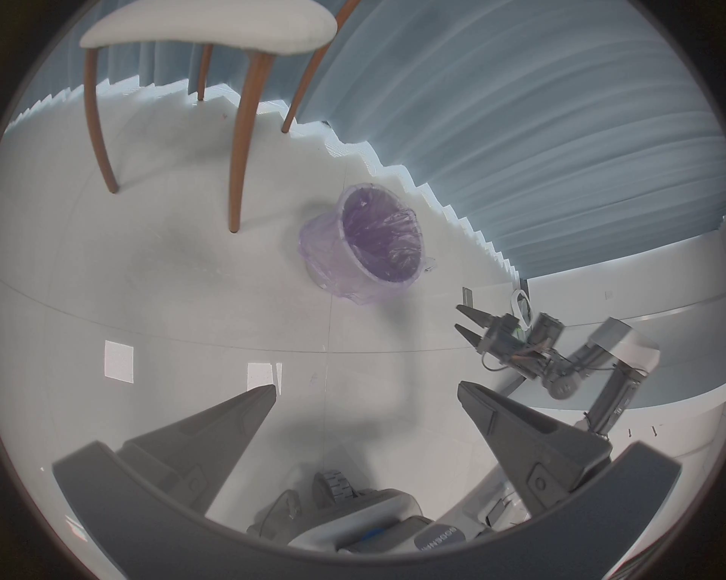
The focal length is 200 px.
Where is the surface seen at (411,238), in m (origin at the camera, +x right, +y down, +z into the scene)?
(0.128, -0.136, 0.490)

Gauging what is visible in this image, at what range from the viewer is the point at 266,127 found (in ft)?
1.827

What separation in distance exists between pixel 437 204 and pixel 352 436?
1.183m

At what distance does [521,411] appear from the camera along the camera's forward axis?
0.165 ft

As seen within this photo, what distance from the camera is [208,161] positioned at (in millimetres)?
431

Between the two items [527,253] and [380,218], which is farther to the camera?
[527,253]

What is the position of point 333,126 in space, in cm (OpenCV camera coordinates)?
(-11.6, -65.9, 64.0)

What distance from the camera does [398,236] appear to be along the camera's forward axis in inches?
19.60

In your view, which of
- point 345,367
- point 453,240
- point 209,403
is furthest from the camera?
point 453,240

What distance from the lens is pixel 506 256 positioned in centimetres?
141.0

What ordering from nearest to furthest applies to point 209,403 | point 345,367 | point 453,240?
point 209,403 < point 345,367 < point 453,240

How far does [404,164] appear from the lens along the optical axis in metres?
0.755

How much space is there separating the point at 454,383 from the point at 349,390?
56.2cm

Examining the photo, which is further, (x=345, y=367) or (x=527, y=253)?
(x=527, y=253)

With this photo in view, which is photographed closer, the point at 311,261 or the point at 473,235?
the point at 311,261

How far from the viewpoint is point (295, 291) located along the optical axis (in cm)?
53.3

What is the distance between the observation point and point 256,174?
0.527 metres

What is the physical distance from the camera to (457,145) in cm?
67.0

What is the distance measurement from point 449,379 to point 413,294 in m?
0.439

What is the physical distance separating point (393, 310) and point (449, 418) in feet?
1.995

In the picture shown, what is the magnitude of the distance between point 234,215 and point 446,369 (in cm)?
95.1

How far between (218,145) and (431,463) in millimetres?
1470

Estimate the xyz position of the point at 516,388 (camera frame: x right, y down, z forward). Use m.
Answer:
(1.231, 0.783, 1.217)
